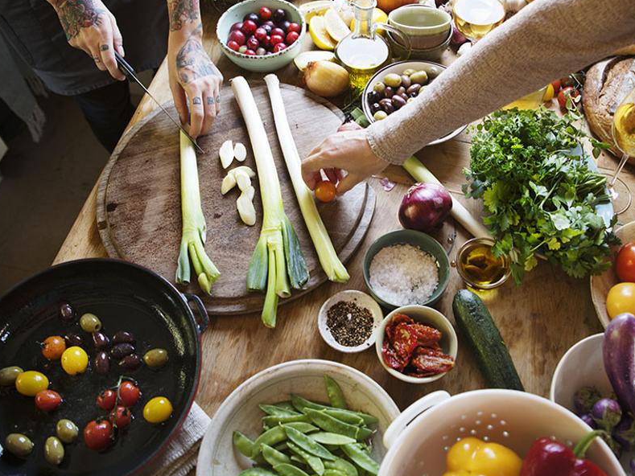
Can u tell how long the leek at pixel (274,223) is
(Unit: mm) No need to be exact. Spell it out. Three hundred fifty-two millimetres.
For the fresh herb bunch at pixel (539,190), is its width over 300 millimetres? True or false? False.
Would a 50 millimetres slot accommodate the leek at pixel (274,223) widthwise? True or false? True.
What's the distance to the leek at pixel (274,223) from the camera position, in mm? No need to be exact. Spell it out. Nine hundred ninety-one millimetres.
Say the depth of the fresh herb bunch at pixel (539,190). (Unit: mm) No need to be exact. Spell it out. Nine hundred thirty-seven millimetres.
